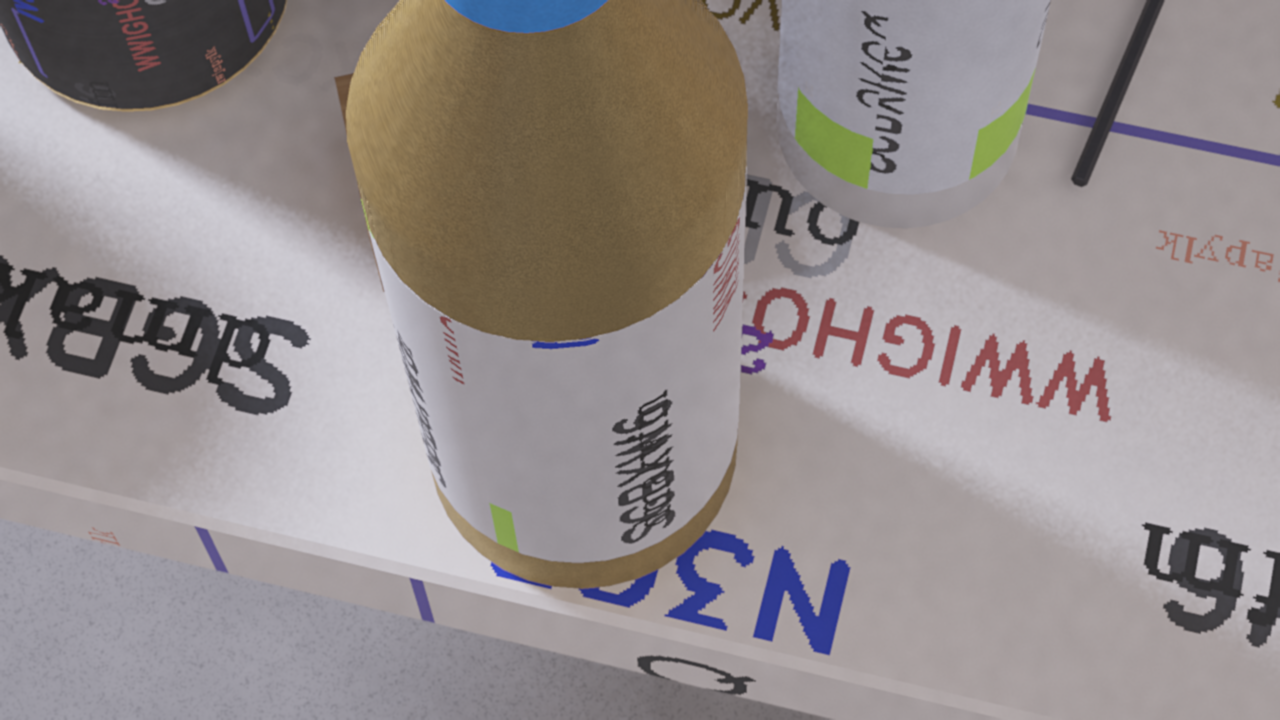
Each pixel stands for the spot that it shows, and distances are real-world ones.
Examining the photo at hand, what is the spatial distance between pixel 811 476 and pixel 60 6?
183 mm

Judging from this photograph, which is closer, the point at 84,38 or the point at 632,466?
the point at 632,466

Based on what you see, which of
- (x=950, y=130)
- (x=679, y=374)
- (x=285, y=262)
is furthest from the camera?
(x=285, y=262)

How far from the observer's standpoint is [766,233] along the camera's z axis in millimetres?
530

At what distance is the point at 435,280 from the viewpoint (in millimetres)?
385

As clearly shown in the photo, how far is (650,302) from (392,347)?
141 millimetres

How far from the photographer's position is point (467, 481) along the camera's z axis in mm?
463

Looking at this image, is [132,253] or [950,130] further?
[132,253]

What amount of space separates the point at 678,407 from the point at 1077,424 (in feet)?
0.371

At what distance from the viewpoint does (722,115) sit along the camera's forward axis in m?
0.381

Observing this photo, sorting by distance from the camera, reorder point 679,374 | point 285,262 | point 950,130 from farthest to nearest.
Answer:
point 285,262, point 950,130, point 679,374

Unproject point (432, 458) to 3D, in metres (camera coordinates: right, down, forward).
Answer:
(-0.040, 0.019, 0.476)

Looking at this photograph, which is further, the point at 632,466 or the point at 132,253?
the point at 132,253

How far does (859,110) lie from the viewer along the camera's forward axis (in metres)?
0.491

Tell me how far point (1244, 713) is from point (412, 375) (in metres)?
0.178

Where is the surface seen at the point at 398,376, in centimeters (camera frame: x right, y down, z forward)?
(-5.1, 0.3, 51.7)

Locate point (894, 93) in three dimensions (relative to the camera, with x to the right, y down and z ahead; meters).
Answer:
(0.050, -0.052, 0.481)

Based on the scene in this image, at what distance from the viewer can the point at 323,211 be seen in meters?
0.535

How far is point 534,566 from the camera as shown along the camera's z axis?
0.488 metres

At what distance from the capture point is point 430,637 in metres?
1.441

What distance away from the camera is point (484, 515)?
0.474 meters

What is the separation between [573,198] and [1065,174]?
19.8 centimetres
